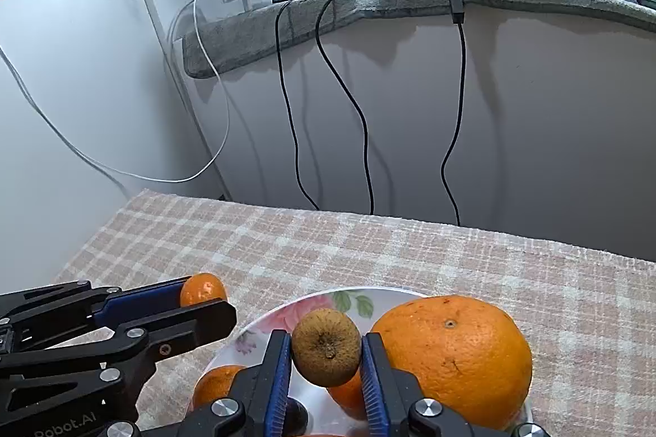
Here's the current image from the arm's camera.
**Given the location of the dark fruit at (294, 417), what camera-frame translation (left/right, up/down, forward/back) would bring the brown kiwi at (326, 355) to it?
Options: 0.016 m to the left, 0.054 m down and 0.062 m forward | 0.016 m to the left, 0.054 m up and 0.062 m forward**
0.016 m to the left, 0.054 m down and 0.062 m forward

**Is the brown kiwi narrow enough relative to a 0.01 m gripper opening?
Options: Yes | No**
No

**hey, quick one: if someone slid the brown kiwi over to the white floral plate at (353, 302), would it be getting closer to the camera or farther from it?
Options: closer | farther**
farther

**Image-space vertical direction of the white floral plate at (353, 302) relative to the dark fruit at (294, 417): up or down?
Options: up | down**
up

